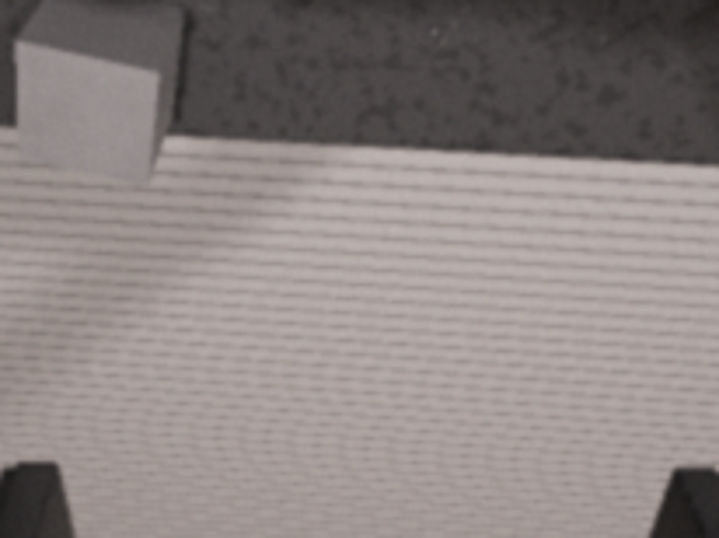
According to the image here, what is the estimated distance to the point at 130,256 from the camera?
1.224 m

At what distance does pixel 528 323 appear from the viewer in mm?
1276

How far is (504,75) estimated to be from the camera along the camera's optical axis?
327mm

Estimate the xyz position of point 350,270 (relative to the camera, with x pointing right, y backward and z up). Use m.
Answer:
(-0.012, -1.225, -0.004)

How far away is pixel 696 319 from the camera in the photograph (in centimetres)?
125.9

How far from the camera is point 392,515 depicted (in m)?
1.595

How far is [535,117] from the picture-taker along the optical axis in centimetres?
33.7

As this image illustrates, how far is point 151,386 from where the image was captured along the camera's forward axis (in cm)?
139.6

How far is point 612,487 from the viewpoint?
151.3 centimetres
